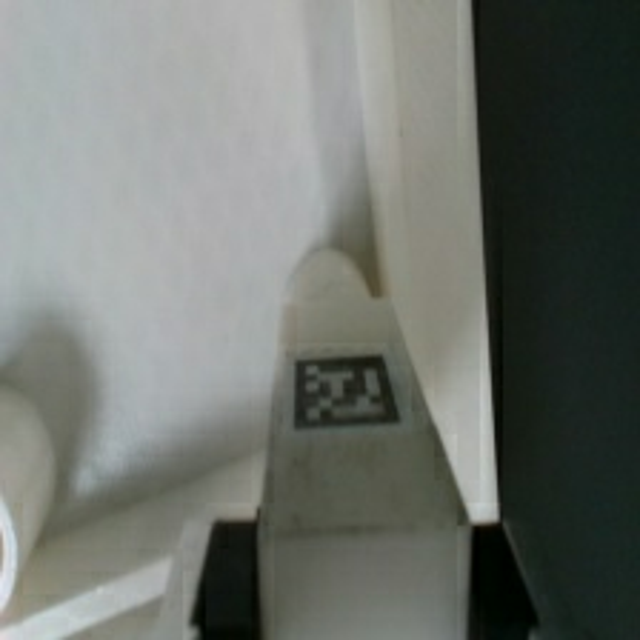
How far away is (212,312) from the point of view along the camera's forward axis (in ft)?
0.499

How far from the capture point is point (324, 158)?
5.73 inches

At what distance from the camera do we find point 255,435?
161mm

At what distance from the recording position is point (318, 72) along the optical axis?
0.462 feet

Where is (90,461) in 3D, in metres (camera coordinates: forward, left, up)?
(0.158, 0.082, -0.029)

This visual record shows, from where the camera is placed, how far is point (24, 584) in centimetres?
14.8

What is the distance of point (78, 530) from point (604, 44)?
20.2 centimetres

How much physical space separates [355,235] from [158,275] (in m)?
0.066

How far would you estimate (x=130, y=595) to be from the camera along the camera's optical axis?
0.454ft

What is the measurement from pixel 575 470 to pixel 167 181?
0.160 m

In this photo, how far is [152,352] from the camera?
0.153 metres

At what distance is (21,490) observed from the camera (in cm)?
14.0

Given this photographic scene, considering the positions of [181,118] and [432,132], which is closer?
[432,132]

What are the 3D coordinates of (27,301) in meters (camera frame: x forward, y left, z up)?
(0.148, 0.097, 0.002)

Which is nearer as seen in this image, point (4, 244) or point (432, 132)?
point (432, 132)

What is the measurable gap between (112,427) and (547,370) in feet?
0.510

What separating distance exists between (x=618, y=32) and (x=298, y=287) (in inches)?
4.51

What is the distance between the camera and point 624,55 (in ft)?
0.488

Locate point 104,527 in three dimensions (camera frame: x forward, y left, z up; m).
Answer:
(0.157, 0.076, -0.041)

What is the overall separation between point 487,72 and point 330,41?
0.051 meters
